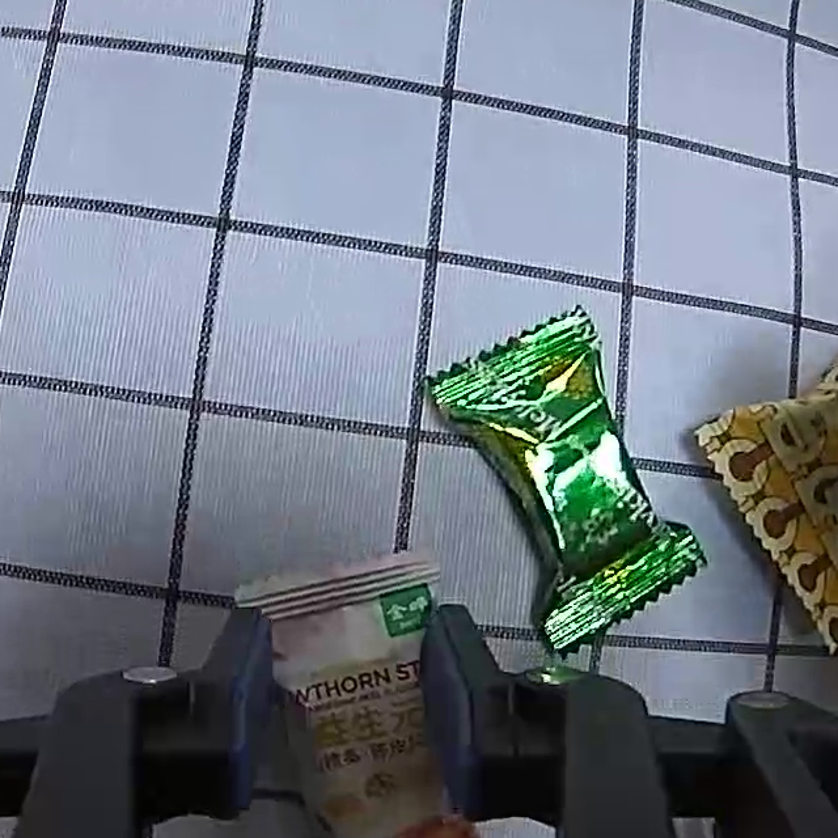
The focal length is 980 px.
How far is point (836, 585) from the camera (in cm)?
17.8
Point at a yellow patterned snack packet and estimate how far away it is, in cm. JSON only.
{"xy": [833, 481], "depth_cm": 17.5}
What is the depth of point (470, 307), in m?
0.190
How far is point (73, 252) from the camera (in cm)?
18.2
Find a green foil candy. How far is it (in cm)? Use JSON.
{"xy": [528, 398], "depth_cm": 17.6}
